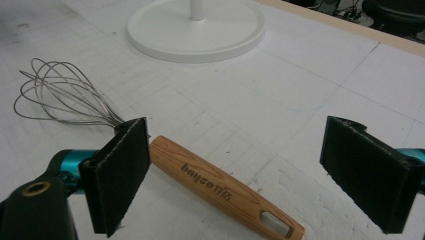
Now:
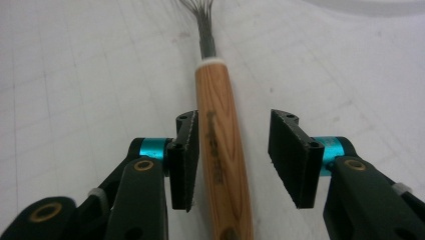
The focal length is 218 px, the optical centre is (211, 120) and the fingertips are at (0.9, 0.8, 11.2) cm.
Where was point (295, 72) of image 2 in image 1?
[166, 103]
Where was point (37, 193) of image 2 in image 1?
out of view
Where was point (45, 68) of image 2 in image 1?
out of view
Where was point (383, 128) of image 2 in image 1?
[225, 120]
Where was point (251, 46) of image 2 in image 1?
[134, 95]
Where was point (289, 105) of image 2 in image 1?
[164, 123]
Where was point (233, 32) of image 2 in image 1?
[120, 89]
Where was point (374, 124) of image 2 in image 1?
[220, 119]
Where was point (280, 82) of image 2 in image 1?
[156, 111]
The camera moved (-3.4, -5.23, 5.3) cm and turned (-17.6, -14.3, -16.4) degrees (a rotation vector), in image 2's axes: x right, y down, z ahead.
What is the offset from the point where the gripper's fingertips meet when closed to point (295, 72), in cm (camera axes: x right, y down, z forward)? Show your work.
Match in image 1: (166, 103)
Lens distortion: small
Without the rotation = (166, 103) rotated by (17.6, 14.3, 16.4) degrees = (236, 28)
Parallax in x = 236 - 295 = -59 px
Pixels from centre = 236 - 211 = 25 px
Depth = (focal length × move right - pixels from centre × move ahead) / parallax = (218 × (-3.4) - 25 × 5.3) / (-59) = (-741.2 - 132.5) / (-59) = -873.7 / (-59) = 14.8 cm
Right of the camera = (x - centre x) × depth / focal length = (295 - 211) × 14.8 / 218 = 5.7 cm
Down from the camera = (y - centre y) × depth / focal length = (72 - 120) × 14.8 / 218 = -3.3 cm
From the fingertips = (right, down, depth) - fingertips = (5.7, -3.3, 14.8) - (0.9, 0.8, 11.2) = (4.8, -4.1, 3.6) cm
Would the fingertips close on that exact spot? no
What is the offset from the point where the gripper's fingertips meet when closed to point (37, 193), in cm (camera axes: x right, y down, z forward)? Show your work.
Match in image 1: out of view, so can't triangulate
Depth ≈ 12.6 cm
Right of the camera ≈ -10.2 cm
Down from the camera ≈ 4.3 cm
From the fingertips = (right, down, depth) - fingertips = (-10.2, 4.3, 12.6) - (0.9, 0.8, 11.2) = (-11.1, 3.5, 1.4) cm
Would the fingertips close on that exact spot? no
